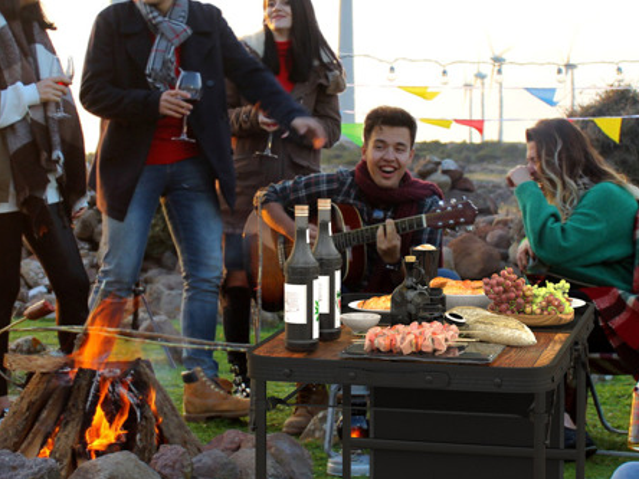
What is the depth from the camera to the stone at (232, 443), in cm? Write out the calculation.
Edges: (204, 449), (252, 435)
Real span parallel to the image plane ≈ 17.7 cm
Span in the image = √((252 - 204)² + (449 - 435)²) = 50 px
Focal length ≈ 990 px
Distance = focal length × real span / span in the image = 990 × 17.7 / 50 = 350.5 cm
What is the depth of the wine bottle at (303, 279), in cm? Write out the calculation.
Edges: (301, 205), (301, 352)
Real span parallel to the image plane ≈ 39.6 cm
Span in the image = 352 - 205 = 147 px
Distance = focal length × real span / span in the image = 990 × 39.6 / 147 = 266.7 cm
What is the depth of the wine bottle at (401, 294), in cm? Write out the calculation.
Edges: (409, 255), (399, 324)
Real span parallel to the image plane ≈ 20.0 cm
Span in the image = √((409 - 399)² + (324 - 255)²) = 70 px
Distance = focal length × real span / span in the image = 990 × 20.0 / 70 = 282.9 cm
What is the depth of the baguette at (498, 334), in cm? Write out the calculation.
Edges: (462, 329), (536, 341)
Real span parallel to the image plane ≈ 20.6 cm
Span in the image = √((536 - 462)² + (341 - 329)²) = 75 px
Distance = focal length × real span / span in the image = 990 × 20.6 / 75 = 271.9 cm
